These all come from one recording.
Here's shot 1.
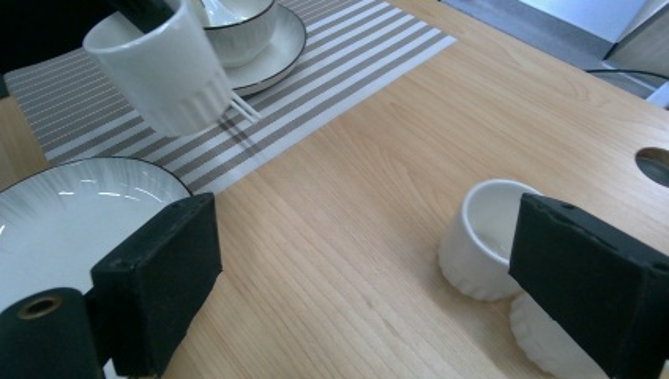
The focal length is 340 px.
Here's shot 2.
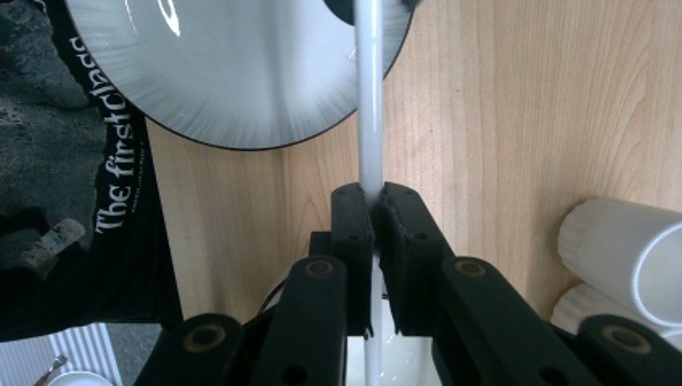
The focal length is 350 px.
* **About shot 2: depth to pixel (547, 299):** 264 mm
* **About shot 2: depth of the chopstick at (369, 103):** 93 mm
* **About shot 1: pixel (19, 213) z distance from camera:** 253 mm
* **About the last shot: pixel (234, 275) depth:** 247 mm
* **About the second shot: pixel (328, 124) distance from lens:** 192 mm
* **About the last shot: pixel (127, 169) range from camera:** 258 mm
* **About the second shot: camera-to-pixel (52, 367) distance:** 1049 mm
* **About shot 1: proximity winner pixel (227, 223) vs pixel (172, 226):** pixel (172, 226)
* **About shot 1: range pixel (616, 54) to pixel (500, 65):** 1499 mm
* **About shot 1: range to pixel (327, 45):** 423 mm
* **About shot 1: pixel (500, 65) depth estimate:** 403 mm
